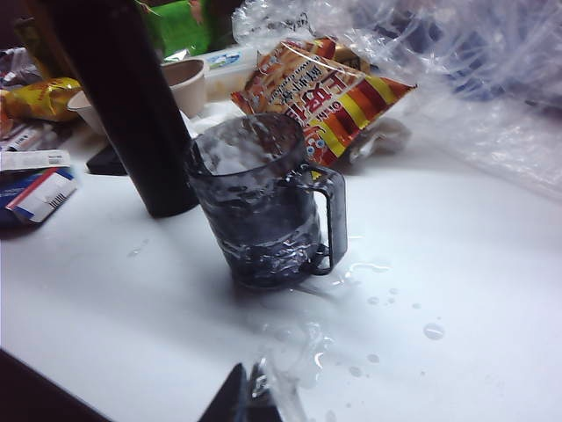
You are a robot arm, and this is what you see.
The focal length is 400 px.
Prompt: Determine the distance from the surface at (430, 362) to the surface at (8, 252). No need to be exact.
Response: About 388 millimetres.

Prompt: Which is farther out, the surface at (549, 149) or the dimpled grey cup? It may not be in the frame, in which case answer "missing".
Response: The surface at (549, 149).

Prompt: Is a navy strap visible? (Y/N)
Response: N.

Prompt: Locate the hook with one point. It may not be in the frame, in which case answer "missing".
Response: missing

Prompt: Can you estimate how far the surface at (428, 194) is from the surface at (111, 407)? No need to be exact.
Response: About 263 millimetres.

